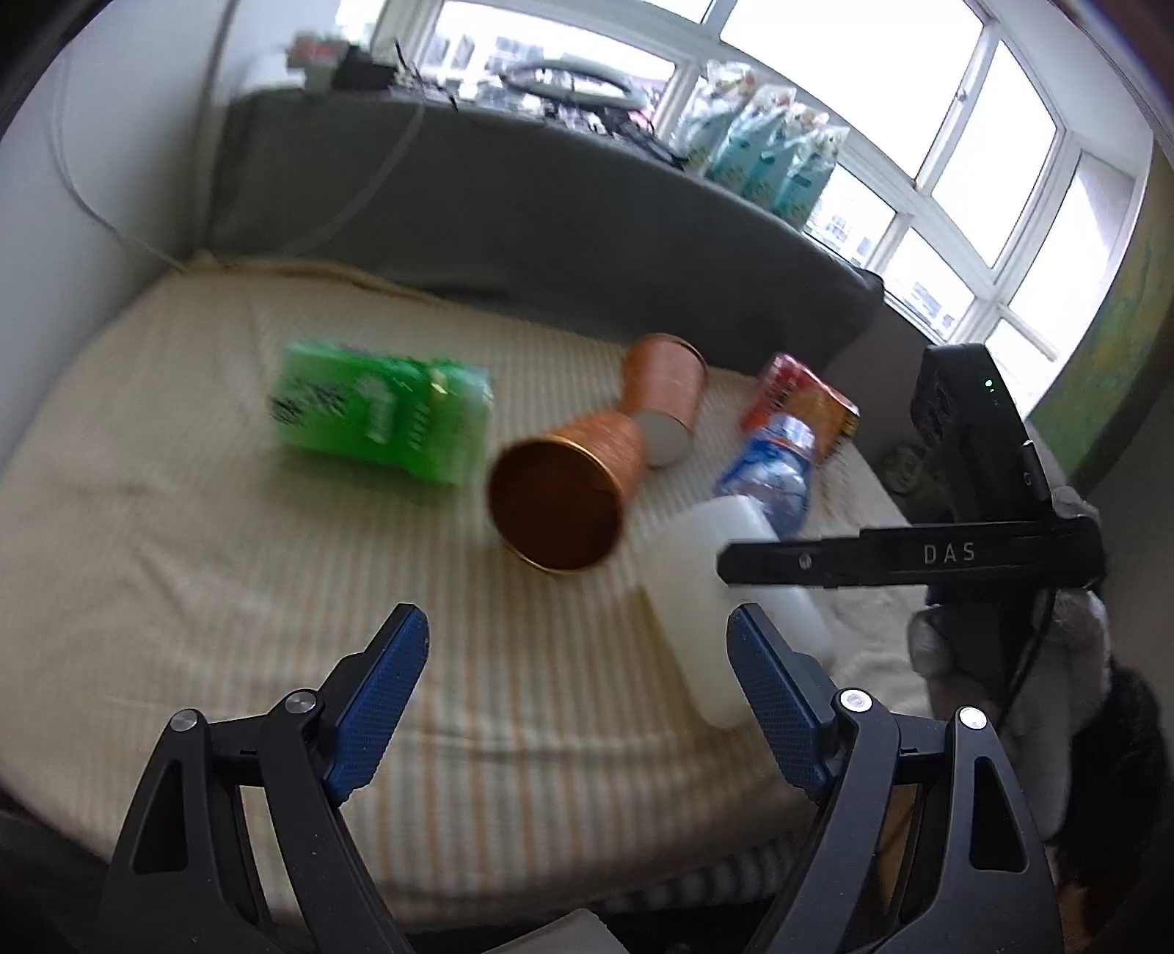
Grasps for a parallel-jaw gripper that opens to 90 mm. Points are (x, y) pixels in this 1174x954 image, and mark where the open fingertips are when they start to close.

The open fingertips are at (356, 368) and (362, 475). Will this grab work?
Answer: Yes

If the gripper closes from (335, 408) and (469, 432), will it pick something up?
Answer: No

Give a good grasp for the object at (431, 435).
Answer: [[395, 475], [509, 413]]

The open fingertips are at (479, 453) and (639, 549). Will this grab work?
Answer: Yes

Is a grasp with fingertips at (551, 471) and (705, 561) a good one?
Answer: No

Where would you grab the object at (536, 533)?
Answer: [[534, 424], [667, 517]]

